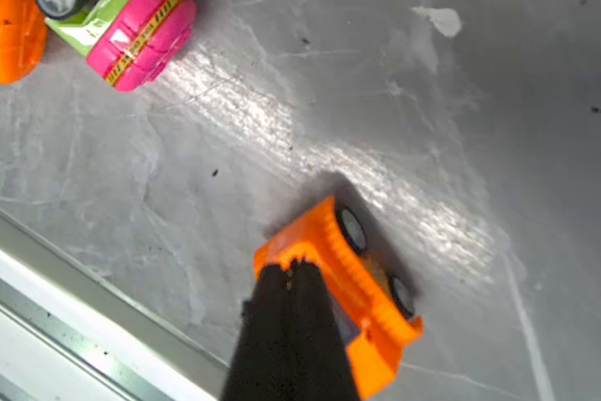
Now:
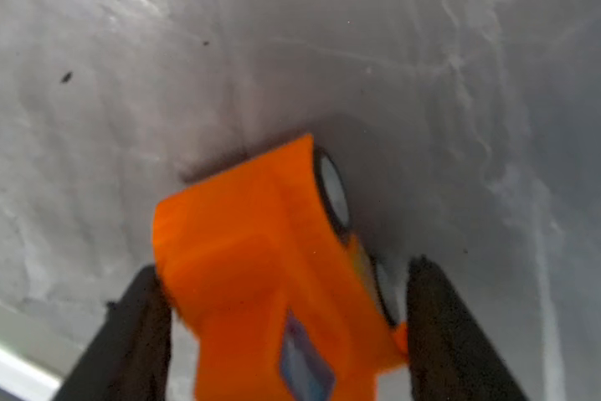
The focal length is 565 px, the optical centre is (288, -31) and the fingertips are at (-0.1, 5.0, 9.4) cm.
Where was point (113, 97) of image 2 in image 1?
[241, 184]
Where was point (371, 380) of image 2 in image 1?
[400, 352]
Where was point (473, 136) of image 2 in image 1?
[453, 199]
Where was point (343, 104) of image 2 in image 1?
[372, 181]
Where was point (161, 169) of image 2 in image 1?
[269, 228]
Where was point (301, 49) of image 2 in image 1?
[344, 149]
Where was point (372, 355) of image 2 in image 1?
[398, 334]
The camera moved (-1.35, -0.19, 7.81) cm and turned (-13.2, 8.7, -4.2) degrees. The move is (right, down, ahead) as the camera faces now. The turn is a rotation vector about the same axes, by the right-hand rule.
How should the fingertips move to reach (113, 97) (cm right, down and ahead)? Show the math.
Same point in image 1: (241, 184)
Lens distortion: small, but non-square pixels can throw off triangulation
Estimated depth ≈ 9.8 cm
Right of the camera = (x - centre x) × depth / focal length = (113 - 288) × 9.8 / 565 = -3.0 cm
Down from the camera = (y - centre y) × depth / focal length = (97 - (-31)) × 9.8 / 565 = 2.2 cm
From the fingertips = (right, down, depth) - fingertips = (-3.0, 2.2, 9.8) - (-0.1, 5.0, 9.4) = (-2.9, -2.8, 0.4) cm
Between the fingers? no
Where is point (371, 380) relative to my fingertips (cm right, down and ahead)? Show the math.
Same point in image 1: (400, 352)
Lens distortion: small
Corrected for the turn = (400, 352) rotated by (13.2, -8.7, 4.2) degrees = (285, 185)
Shift in y = 185 - 380 = -195 px
Pixels from centre = 185 - (-31) = 216 px
Depth = (focal length × move down - pixels from centre × move ahead) / shift = (565 × (-0.19) - 216 × 7.81) / (-195) = (-107.35 - 1686.96) / (-195) = -1794.31 / (-195) = 9.2 cm
Right of the camera ≈ 1.4 cm
Down from the camera ≈ 6.3 cm
From the fingertips = (right, down, depth) - fingertips = (1.4, 6.3, 9.2) - (-0.1, 5.0, 9.4) = (1.5, 1.3, -0.2) cm
Between the fingers? maybe
